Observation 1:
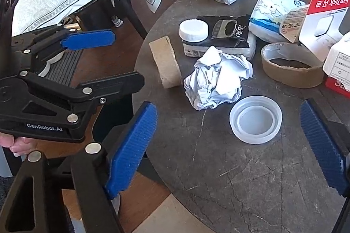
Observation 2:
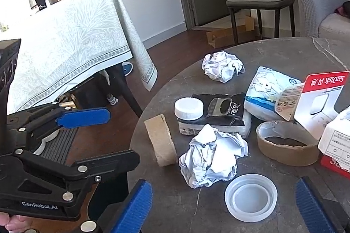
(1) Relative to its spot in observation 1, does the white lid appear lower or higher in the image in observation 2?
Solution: lower
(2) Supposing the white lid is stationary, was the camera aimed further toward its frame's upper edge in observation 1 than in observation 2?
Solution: no
